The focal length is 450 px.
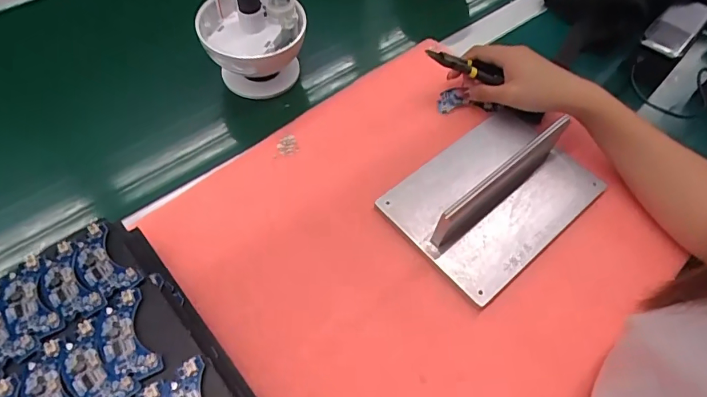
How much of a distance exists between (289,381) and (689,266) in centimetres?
39.1

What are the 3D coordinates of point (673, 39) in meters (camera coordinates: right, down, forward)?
(0.421, -0.209, 0.597)

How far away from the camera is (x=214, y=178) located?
0.469m

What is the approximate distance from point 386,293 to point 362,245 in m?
0.055

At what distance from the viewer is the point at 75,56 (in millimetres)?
1007

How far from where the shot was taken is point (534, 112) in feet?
1.636

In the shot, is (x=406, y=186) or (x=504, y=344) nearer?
(x=504, y=344)

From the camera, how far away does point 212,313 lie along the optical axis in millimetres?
389

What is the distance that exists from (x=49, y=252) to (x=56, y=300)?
0.133 feet

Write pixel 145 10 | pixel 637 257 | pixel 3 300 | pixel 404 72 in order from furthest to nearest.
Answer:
1. pixel 145 10
2. pixel 404 72
3. pixel 637 257
4. pixel 3 300

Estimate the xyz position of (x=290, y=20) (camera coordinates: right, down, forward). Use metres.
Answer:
(-0.072, -0.204, 0.517)

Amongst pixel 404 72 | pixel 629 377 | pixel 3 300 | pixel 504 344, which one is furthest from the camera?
pixel 404 72

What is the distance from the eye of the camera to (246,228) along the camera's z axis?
0.446m

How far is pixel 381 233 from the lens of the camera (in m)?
0.443

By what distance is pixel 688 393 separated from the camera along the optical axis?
0.232 meters

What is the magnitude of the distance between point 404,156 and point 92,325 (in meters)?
0.351

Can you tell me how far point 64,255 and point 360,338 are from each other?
24.3 centimetres

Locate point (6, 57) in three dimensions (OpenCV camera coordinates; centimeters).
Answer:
(-79.3, -32.2, 103.7)

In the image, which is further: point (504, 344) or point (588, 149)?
point (588, 149)

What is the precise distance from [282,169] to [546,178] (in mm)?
275

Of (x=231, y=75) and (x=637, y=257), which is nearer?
(x=637, y=257)

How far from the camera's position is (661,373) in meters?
0.259

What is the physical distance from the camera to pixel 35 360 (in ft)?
1.016
